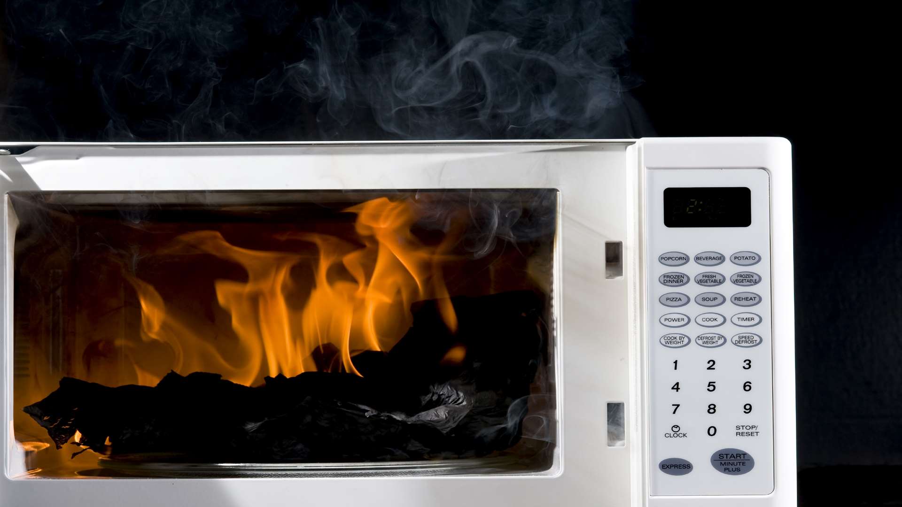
### Depth estimate for the digital display screen seen at <707, 207>, please. Reply in plain English.
Somewhere near 0.400 m.

### What distance separates point <233, 235> from the burnt black food seen at <330, 403>? Reply in plain English.
Around 0.123 m, point to point.

### Would point <233, 235> be more than 0.2 m from the camera in this shot? (Y/N)
Y

### Please tell me the depth of point <499, 389> as seen from the camera. Reply in plain English.
0.422 m from the camera.

### Does the microwave interior seen at <282, 333> lie beyond 0.7 m of the camera? (Y/N)
N

### Q: distance between the microwave interior seen at <282, 333> and the digital display screen seen at <707, 207>? Reply in plain English.
Looks like 0.274 m.

### i need the depth for the microwave control panel seen at <708, 331>
Reply in plain English.
Its depth is about 0.398 m.

